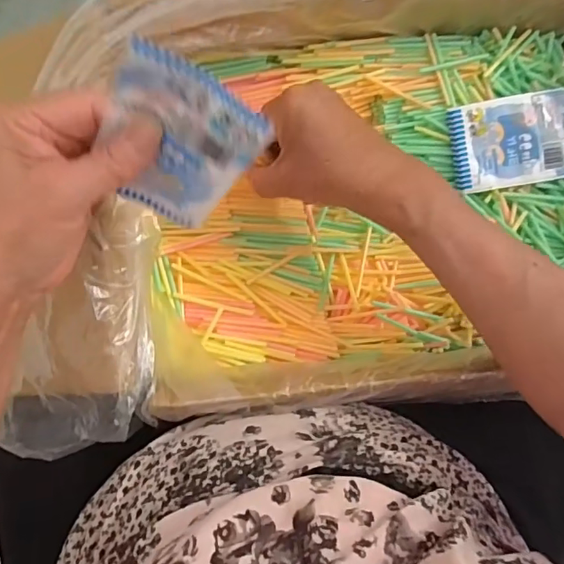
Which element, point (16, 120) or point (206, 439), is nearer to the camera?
point (16, 120)

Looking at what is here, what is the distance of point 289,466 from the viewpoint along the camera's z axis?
0.989 ft

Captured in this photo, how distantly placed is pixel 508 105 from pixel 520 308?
19.9 cm

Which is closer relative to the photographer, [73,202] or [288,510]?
[73,202]

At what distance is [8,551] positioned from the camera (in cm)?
42.2

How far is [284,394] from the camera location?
31.9cm

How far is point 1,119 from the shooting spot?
0.23 meters

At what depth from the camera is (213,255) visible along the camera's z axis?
1.313 feet

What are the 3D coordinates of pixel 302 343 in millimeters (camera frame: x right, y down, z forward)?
(15, 47, 386)

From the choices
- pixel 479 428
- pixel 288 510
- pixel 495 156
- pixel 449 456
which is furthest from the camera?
pixel 479 428

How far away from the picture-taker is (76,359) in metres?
0.29

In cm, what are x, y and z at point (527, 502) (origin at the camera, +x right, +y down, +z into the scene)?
(20.8, 18.7, 43.1)

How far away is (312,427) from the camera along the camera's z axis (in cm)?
32.4

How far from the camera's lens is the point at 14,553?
1.391 feet

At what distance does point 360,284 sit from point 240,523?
0.21m

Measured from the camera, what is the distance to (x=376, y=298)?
1.345 feet

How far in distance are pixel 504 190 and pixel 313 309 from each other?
18.4 centimetres

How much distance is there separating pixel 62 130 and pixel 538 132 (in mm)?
347

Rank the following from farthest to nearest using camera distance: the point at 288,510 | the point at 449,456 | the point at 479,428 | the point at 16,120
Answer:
the point at 479,428, the point at 449,456, the point at 288,510, the point at 16,120

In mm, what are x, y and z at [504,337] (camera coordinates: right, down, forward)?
(130, 32, 298)

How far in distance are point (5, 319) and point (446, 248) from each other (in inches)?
9.49

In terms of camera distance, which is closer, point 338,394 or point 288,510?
point 288,510

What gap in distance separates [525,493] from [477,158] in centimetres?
28.4
